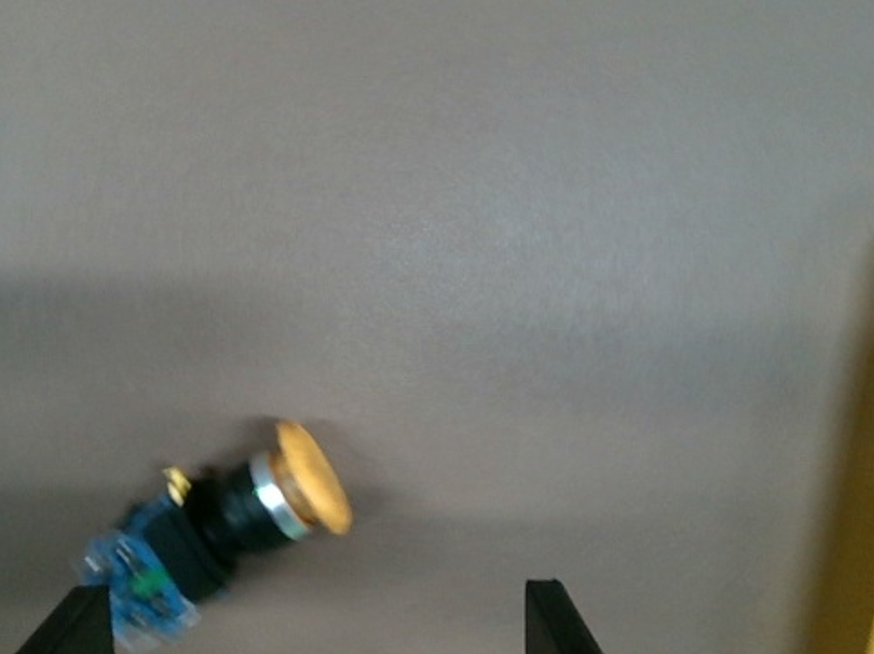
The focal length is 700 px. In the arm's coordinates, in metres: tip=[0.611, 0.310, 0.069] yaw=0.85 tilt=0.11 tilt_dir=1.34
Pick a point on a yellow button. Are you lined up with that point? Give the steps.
Yellow button: pixel (225, 528)
Spot straight below the gripper: (313, 532)
Gap right in the image ≈ -0.025 m
Gap up in the image ≈ 0.002 m
Image right, in the arm's axes = (cos(yaw), sin(yaw)) = (cos(0.85), sin(0.85)) = (0.660, 0.751)
Image up, in the arm's axes = (-sin(yaw), cos(yaw)) = (-0.751, 0.660)
Move = gap right × image right + gap up × image up = -0.025 × (0.660, 0.751) + 0.002 × (-0.751, 0.660) = (-0.018, -0.017) m
Goal = tip + move = (0.611, 0.310) + (-0.018, -0.017) = (0.593, 0.293) m
Length of the move = √((-0.018)² + (-0.017)²) = 0.025 m
Lined up (within 0.02 m)? 0.025 ≥ 0.02, so no
